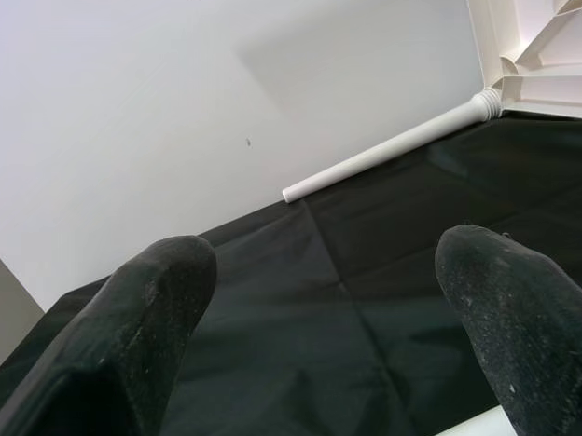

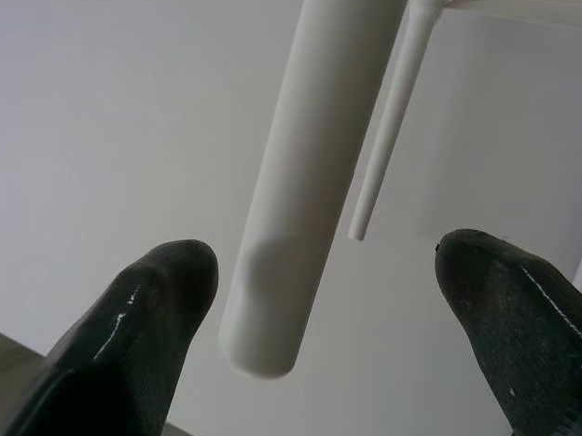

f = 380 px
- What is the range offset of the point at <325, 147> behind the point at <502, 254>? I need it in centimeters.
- Roughly 3.1 cm.
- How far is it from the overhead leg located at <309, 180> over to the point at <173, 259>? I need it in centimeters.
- Straight line: 4.4 cm.
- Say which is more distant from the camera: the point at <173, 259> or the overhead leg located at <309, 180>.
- The overhead leg located at <309, 180>.
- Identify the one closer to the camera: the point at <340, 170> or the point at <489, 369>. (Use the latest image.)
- The point at <489, 369> sits closer.
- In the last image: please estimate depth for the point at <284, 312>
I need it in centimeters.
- Estimated at 11.3 cm.
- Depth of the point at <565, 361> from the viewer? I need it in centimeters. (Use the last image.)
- Its depth is about 5.9 cm.
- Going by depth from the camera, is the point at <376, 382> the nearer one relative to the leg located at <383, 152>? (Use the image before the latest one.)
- Yes
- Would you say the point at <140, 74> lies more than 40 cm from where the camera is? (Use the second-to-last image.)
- Yes
